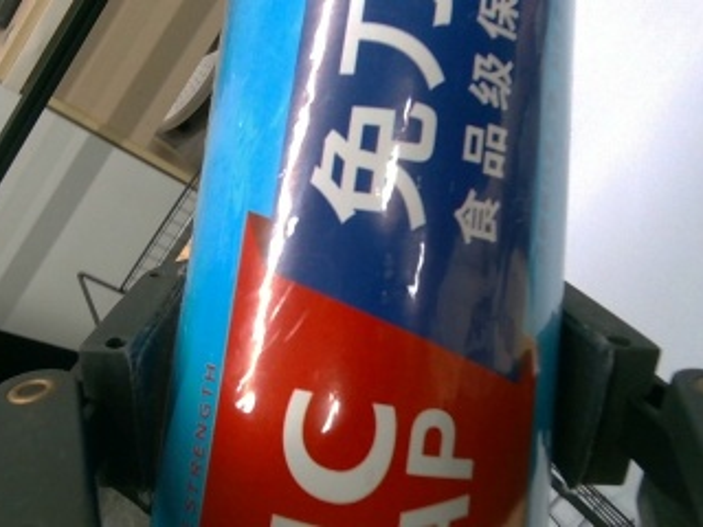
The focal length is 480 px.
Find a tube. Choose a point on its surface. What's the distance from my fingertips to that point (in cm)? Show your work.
Where the fingertips would meet: at (335, 295), depth ~ 11.4 cm
Tube: at (378, 251), depth ~ 6.0 cm
Forward = object depth - fingertip depth = 6.0 - 11.4 = -5.4 cm
Right of the fingertips ~ 0.1 cm
Down from the fingertips ~ -0.9 cm
Straight-line distance = sqrt(forward**2 + right**2 + down**2) = sqrt((-5.4)**2 + 0.1**2 + (-0.9)**2) = 5.5 cm
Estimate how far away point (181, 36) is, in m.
1.283
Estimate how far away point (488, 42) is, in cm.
6.3
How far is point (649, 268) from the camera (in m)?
0.237
